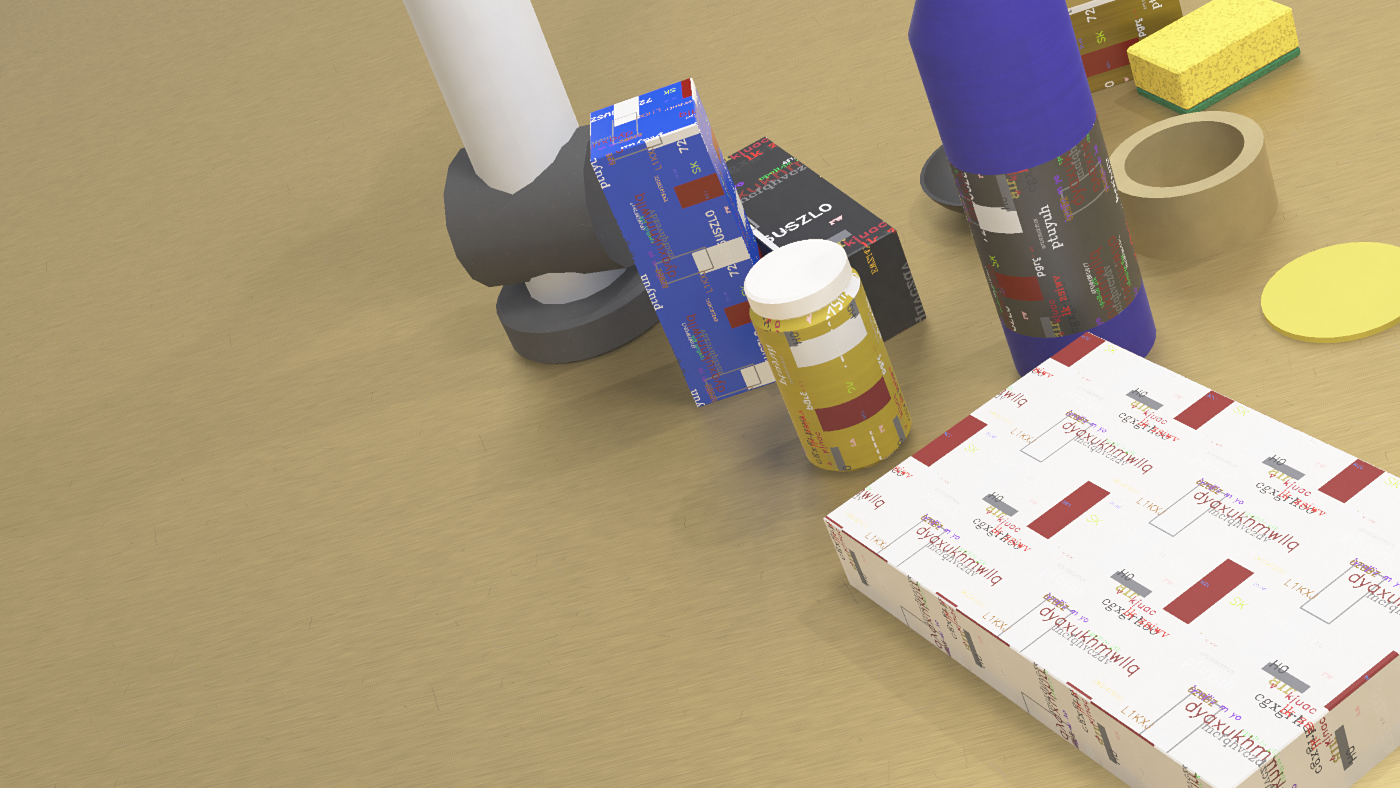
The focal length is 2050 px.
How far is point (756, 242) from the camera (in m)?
1.36
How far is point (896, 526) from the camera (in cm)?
109.4
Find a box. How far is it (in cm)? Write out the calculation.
Position in the image: (684, 234)
Opposite edges: (632, 98), (748, 390)
Size in pixels = √((748 − 632)² + (390 − 98)²) = 314 px
Real size ≈ 20.5 cm
Distance = focal length × real size / size in pixels = 2050 × 20.5 / 314 = 133.8 cm
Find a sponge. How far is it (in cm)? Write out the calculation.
Position in the image: (1213, 53)
Opposite edges: (1139, 93), (1290, 8)
Size in pixels = √((1290 − 1139)² + (93 − 8)²) = 173 px
Real size ≈ 11.7 cm
Distance = focal length × real size / size in pixels = 2050 × 11.7 / 173 = 138.6 cm
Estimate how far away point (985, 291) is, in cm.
134.1
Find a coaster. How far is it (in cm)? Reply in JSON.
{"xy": [1336, 293], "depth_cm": 120.2}
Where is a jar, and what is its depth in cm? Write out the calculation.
Position in the image: (827, 355)
Opposite edges: (785, 245), (868, 467)
Size in pixels = √((868 − 785)² + (467 − 245)²) = 237 px
Real size ≈ 14.2 cm
Distance = focal length × real size / size in pixels = 2050 × 14.2 / 237 = 122.8 cm
